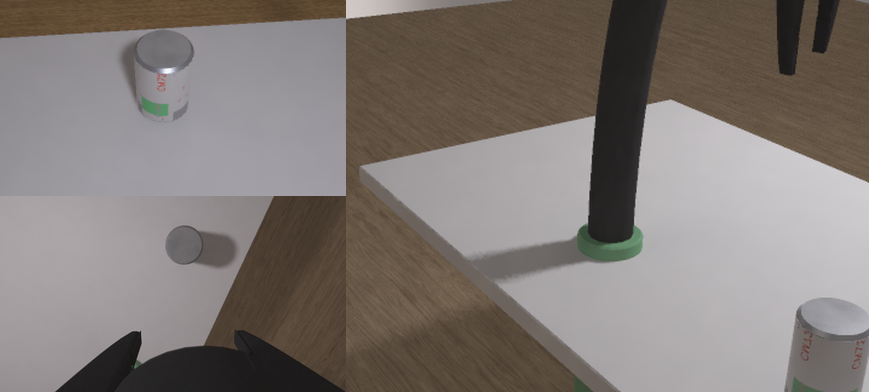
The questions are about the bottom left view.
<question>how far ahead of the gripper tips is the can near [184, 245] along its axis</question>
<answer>about 24 cm</answer>
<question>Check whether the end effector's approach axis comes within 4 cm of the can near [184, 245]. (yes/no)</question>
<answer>no</answer>
